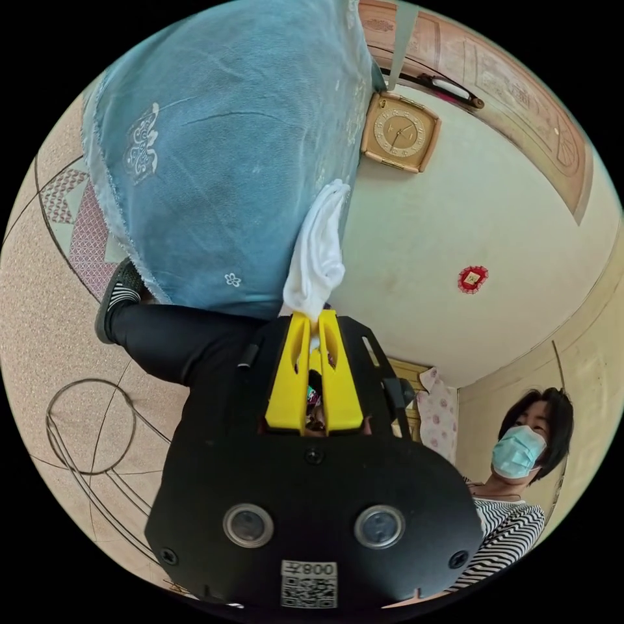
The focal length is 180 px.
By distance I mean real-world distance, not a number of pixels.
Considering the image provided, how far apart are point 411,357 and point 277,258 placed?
335.8 centimetres

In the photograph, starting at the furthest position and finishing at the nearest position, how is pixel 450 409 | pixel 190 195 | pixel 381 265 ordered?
pixel 450 409 > pixel 381 265 > pixel 190 195

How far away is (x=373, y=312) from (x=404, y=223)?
1.287 m

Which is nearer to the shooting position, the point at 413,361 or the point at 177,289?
the point at 177,289

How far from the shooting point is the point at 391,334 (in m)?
2.697

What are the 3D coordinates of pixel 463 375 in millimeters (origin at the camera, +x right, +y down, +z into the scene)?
(3111, 1206, 2922)

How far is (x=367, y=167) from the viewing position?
1.154 m

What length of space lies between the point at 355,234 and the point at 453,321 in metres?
1.798

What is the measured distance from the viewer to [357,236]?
1.689m

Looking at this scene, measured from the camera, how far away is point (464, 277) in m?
1.595

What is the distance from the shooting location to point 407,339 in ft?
8.771

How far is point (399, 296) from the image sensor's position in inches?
82.58

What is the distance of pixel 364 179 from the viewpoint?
4.061 feet

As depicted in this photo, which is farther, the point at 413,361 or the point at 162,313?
the point at 413,361

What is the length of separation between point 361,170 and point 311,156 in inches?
53.62

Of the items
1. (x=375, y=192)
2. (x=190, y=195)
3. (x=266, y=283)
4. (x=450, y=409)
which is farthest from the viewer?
(x=450, y=409)

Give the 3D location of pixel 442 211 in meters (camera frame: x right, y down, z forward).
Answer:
(1.146, -0.940, 1.219)

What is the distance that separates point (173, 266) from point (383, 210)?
65.54 inches

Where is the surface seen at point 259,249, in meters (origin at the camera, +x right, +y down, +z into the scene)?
(-0.087, -0.109, 0.276)

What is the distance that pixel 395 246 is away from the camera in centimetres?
164.2

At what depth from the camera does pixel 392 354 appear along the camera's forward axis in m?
3.090

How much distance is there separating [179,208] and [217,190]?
88 mm
